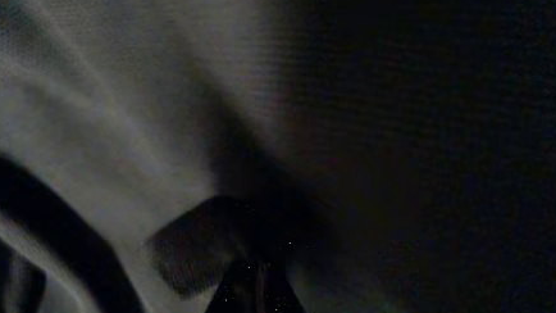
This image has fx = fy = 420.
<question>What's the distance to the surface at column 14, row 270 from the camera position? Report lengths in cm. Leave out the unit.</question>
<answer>14.1</answer>
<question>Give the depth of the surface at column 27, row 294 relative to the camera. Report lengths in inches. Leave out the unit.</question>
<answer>5.6</answer>
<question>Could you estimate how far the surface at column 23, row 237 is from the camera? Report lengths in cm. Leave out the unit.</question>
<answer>13.1</answer>
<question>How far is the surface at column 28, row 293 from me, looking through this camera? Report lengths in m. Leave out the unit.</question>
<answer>0.143</answer>
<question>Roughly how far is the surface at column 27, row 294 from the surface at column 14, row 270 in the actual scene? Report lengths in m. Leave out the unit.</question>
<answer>0.010</answer>
